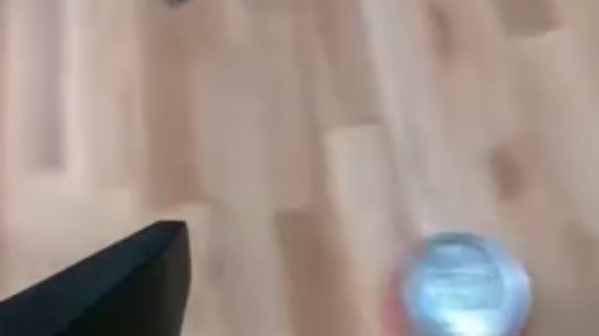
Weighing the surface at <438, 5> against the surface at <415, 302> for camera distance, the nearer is the surface at <415, 302>.
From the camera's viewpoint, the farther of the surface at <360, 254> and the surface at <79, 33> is the surface at <79, 33>.
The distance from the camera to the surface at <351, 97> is 50.9 centimeters.
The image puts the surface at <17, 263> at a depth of 49.9 centimeters.
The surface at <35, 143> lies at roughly 53.4 centimeters from the camera.
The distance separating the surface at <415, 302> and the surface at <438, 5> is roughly 28.0 centimeters.
